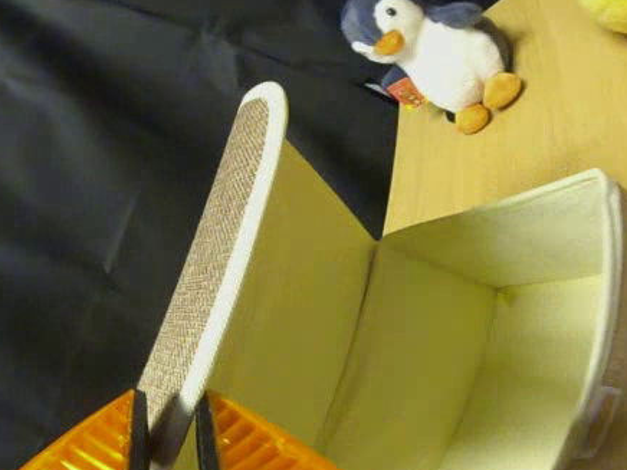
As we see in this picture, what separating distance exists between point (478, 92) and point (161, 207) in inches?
22.65

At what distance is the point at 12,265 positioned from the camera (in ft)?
2.191

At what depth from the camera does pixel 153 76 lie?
2.873 ft

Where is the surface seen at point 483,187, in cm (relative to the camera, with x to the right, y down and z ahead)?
(20.1, -5.7, 52.2)

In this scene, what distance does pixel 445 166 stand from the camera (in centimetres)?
60.4

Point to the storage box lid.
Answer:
[223,252]

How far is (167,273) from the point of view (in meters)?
0.781

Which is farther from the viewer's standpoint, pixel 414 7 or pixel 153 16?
pixel 153 16

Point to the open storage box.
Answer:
(570, 338)

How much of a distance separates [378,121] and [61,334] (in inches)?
31.89

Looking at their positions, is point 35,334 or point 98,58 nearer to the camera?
point 35,334

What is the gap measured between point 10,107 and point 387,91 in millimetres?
718

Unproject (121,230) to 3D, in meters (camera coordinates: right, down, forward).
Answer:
(-0.331, -0.006, 0.771)

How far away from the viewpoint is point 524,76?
0.509m

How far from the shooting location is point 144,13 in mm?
894

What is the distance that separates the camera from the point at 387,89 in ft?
1.944

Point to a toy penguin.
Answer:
(433, 52)

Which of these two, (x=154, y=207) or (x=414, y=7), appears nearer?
(x=414, y=7)

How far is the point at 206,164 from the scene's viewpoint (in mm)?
884

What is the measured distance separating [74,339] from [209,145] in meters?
0.496
